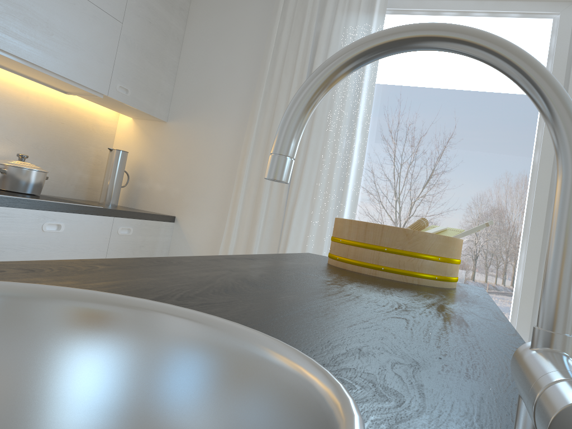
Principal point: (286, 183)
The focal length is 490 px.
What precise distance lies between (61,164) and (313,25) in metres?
1.74

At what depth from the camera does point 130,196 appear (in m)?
3.30

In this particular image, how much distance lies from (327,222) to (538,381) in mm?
2576

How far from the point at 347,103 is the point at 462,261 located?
1.08 m

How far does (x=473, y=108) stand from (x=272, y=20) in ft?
4.27

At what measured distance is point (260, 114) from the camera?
3.01 metres

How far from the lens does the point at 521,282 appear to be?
2.56 meters

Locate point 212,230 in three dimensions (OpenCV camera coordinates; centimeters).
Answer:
(-46, 29, 308)

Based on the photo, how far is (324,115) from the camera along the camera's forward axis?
2850 mm

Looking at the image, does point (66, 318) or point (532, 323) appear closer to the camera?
point (66, 318)

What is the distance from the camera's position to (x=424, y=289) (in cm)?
118

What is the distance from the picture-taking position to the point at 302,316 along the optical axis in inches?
22.4

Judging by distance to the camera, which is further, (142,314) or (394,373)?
(142,314)

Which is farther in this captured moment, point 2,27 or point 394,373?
point 2,27

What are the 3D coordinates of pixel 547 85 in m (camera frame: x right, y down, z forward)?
(0.12, -0.04, 0.22)

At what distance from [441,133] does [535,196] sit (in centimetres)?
59

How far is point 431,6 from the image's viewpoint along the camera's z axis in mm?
2874

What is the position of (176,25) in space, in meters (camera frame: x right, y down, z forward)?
(-0.72, -1.03, 3.23)

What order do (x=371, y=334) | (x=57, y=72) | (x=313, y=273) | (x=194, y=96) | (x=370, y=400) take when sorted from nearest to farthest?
(x=370, y=400)
(x=371, y=334)
(x=313, y=273)
(x=57, y=72)
(x=194, y=96)

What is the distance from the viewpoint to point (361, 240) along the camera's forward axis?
133 centimetres

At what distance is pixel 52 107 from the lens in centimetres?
286

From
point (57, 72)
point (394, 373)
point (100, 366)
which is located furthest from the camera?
point (57, 72)

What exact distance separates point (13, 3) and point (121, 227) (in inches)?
46.6
